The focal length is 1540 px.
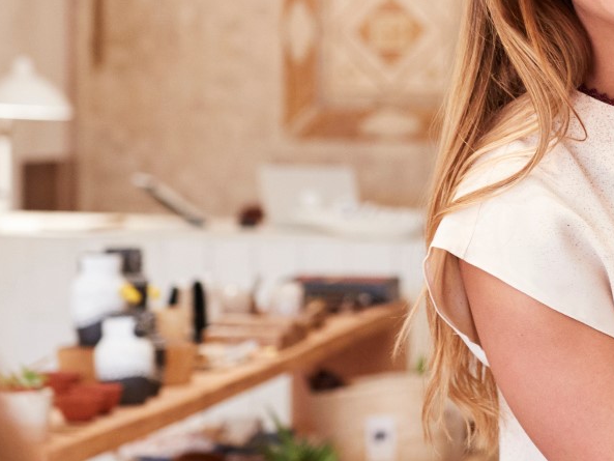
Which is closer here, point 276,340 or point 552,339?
point 552,339

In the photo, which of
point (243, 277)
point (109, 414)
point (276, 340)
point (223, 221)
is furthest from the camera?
point (223, 221)

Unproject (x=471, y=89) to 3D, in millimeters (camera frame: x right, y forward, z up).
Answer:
(166, 1539, 141)

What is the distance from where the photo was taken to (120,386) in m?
2.81

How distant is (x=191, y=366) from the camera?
122 inches

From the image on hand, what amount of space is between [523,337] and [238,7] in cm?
628

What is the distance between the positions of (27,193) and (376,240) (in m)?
2.65

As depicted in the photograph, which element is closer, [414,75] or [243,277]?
[243,277]

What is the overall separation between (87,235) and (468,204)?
12.9ft

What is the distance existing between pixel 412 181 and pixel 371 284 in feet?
9.77

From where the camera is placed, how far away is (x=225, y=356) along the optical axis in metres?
3.36

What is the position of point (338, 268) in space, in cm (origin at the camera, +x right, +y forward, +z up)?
(10, 489, -12)

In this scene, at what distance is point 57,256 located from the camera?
16.8ft

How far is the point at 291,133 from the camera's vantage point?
7.42 metres

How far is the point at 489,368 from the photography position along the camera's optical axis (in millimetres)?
1480

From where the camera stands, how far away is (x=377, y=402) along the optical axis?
389cm

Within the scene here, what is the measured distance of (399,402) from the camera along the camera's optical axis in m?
3.88

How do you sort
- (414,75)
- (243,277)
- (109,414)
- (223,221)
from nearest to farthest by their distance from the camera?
(109,414) < (243,277) < (223,221) < (414,75)

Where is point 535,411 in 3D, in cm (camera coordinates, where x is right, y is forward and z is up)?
(20, 132, -15)

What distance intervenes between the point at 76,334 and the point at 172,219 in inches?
135

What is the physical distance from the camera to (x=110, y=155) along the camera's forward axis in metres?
7.68

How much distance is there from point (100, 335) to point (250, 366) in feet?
1.22
